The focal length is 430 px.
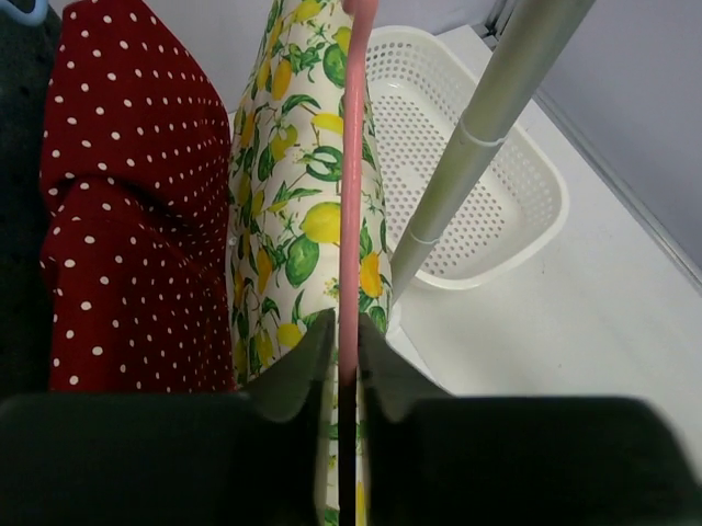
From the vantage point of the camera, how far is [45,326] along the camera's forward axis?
0.181 metres

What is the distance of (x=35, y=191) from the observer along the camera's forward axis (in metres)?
0.186

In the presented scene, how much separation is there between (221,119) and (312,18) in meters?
0.081

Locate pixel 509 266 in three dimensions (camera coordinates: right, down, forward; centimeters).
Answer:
(17.0, 0.0, 46.2)

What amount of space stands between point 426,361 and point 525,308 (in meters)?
0.151

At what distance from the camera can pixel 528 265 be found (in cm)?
56.1

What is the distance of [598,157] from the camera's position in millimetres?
662

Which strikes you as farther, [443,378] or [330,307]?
[443,378]

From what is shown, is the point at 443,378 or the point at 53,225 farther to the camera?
the point at 443,378

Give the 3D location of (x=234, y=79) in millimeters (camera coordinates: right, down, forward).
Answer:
(-151, -240, 543)

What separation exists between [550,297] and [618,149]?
11.63 inches

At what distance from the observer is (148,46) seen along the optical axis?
19.7 cm

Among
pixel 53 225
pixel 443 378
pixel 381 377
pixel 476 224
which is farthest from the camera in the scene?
pixel 476 224

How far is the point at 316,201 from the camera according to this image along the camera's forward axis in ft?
0.621

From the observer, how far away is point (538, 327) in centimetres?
53.2

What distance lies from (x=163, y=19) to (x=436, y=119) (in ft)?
1.201

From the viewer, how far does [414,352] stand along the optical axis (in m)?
0.482
